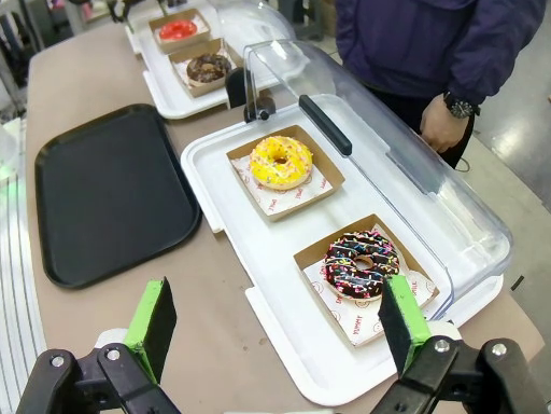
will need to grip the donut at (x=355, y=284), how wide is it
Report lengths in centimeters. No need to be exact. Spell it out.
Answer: nine centimetres
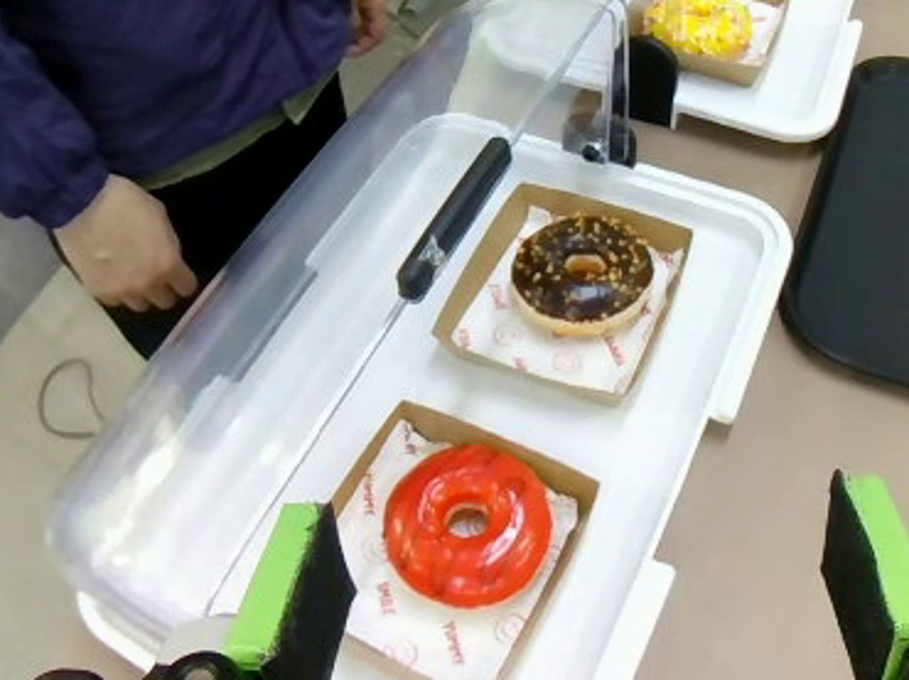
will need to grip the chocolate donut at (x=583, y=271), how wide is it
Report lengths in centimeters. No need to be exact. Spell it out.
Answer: nine centimetres
